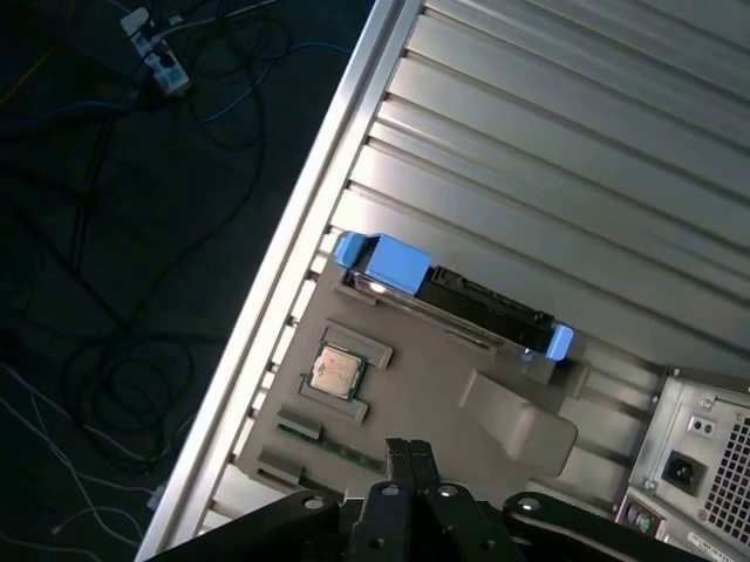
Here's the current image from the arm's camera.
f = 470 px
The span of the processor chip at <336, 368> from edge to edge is 36 millimetres.
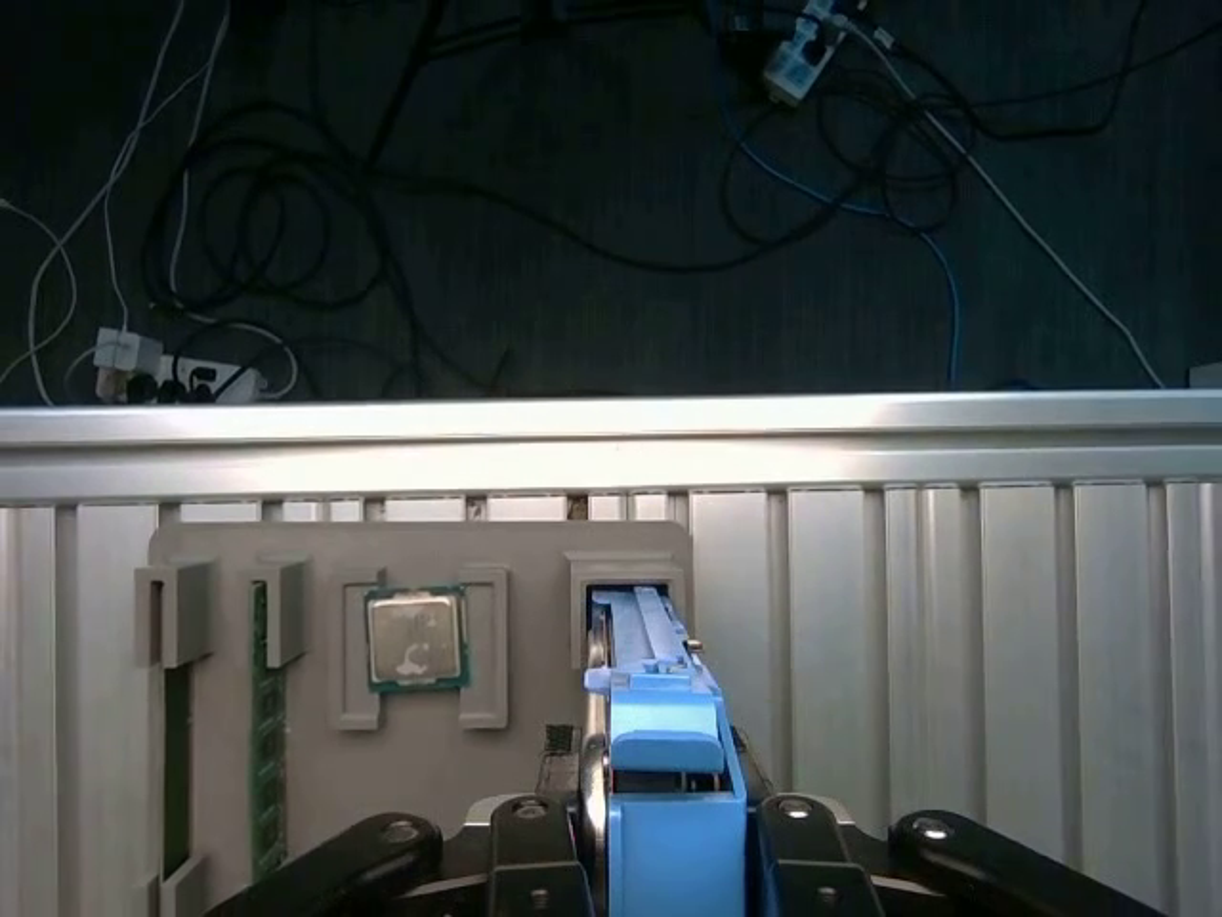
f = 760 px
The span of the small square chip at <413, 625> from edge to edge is 34 millimetres.
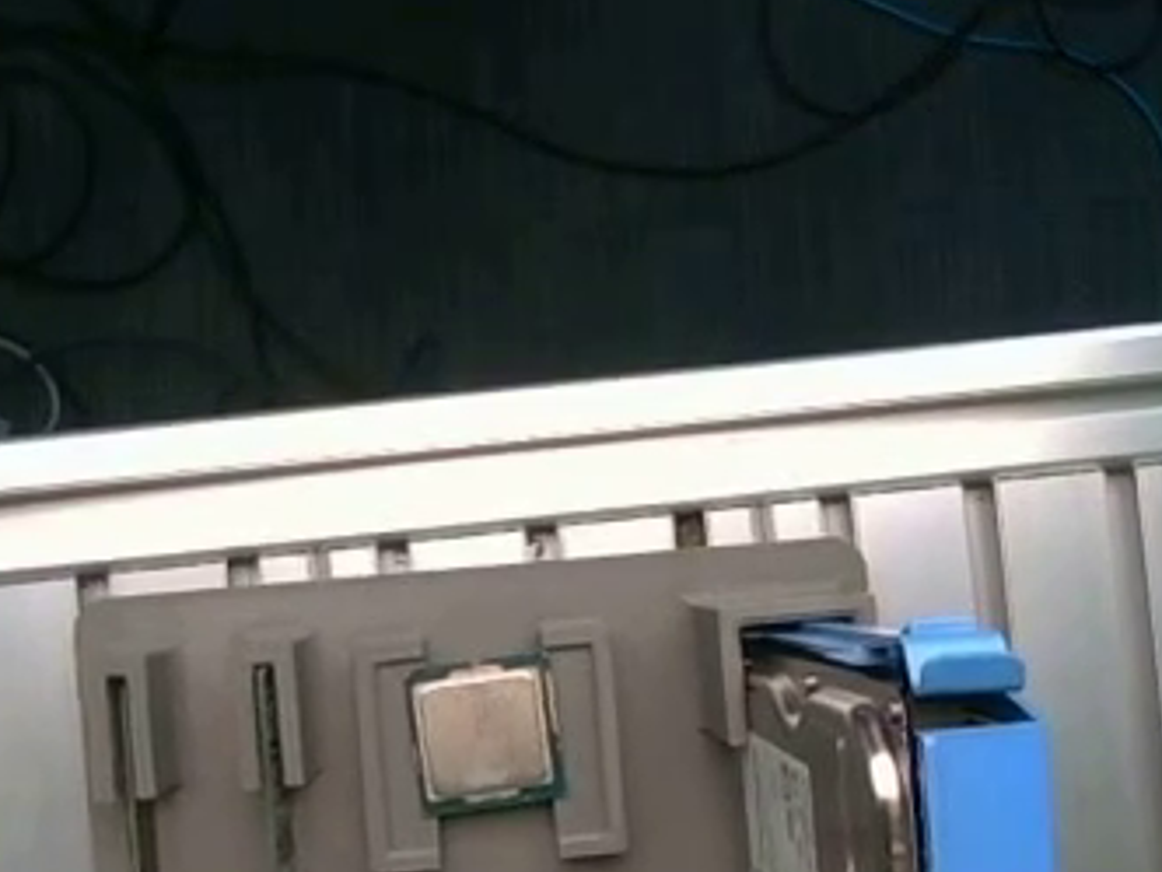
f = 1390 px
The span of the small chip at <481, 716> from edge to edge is 33 millimetres.
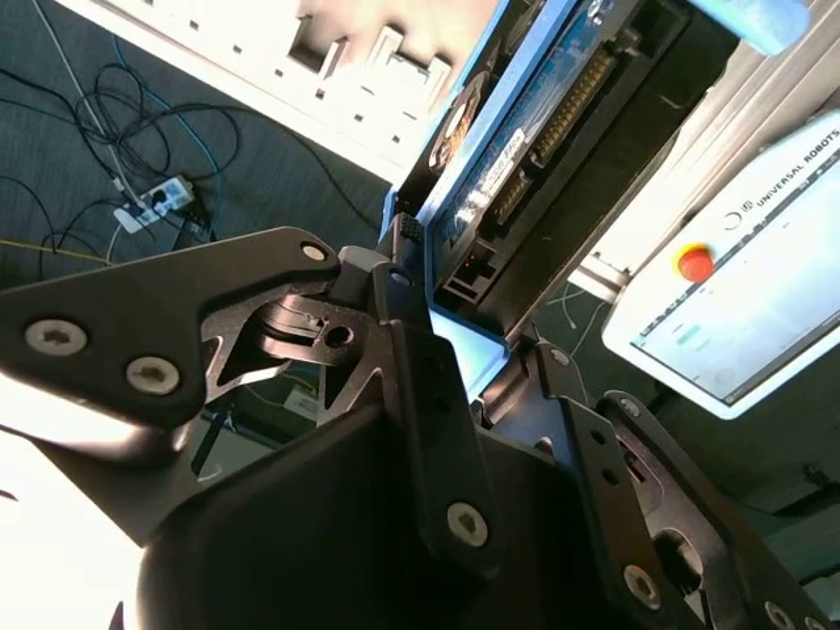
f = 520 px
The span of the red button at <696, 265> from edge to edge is 32 millimetres.
